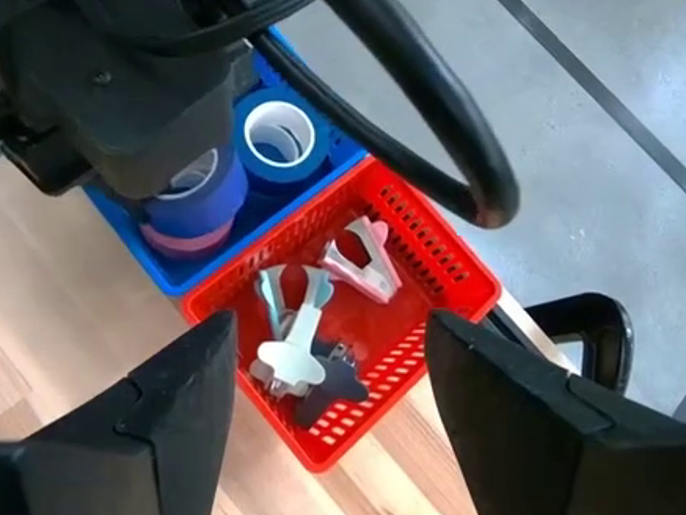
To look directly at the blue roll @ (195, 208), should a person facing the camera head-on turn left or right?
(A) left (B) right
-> B
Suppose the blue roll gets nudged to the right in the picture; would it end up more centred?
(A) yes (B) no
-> A
